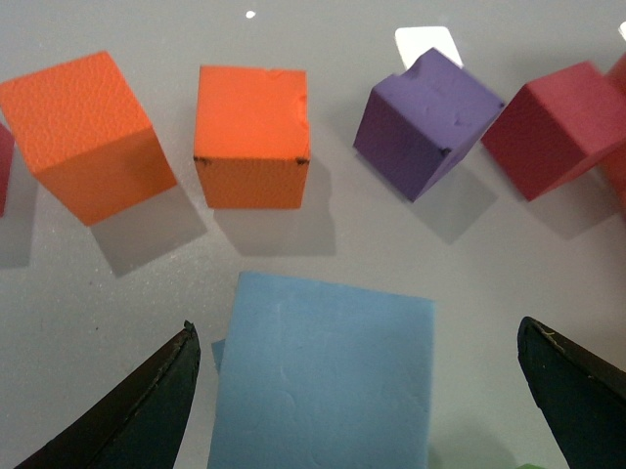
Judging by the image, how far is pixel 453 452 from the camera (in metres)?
0.205

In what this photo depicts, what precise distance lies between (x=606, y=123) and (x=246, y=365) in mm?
256

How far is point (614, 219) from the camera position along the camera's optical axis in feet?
0.930

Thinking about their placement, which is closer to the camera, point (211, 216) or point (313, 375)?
point (313, 375)

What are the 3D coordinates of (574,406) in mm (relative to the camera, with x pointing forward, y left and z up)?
(81, -55, -35)

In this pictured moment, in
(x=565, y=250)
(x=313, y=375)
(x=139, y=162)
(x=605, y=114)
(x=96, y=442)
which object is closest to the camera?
(x=96, y=442)

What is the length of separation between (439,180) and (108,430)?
25.6cm

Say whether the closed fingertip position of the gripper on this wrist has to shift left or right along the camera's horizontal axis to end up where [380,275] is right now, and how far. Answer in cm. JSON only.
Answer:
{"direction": "right", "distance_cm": 3.3}

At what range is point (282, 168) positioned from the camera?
0.203 meters

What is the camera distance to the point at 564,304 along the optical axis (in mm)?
254

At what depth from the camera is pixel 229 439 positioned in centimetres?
9.8

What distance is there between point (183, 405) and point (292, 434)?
0.096 ft

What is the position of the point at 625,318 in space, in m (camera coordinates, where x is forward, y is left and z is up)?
(0.255, -0.206, -0.051)

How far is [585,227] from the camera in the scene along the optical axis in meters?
0.278

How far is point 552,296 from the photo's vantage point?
10.03 inches

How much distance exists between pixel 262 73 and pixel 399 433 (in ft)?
0.615

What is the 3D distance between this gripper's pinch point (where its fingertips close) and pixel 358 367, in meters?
0.016

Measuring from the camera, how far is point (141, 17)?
285 millimetres

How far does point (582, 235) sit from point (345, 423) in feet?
0.841

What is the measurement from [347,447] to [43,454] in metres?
0.067

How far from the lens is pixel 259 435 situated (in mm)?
99

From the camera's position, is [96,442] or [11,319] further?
[11,319]

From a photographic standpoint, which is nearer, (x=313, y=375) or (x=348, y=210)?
(x=313, y=375)

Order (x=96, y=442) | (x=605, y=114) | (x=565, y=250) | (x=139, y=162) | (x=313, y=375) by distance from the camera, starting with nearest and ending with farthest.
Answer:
(x=96, y=442), (x=313, y=375), (x=139, y=162), (x=605, y=114), (x=565, y=250)

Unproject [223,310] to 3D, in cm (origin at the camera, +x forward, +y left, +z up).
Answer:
(22.6, 5.2, -4.1)

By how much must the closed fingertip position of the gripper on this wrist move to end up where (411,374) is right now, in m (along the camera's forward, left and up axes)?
(0.007, -0.019, -0.016)

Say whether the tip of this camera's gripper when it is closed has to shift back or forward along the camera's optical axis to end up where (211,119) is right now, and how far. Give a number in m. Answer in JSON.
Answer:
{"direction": "forward", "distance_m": 0.096}
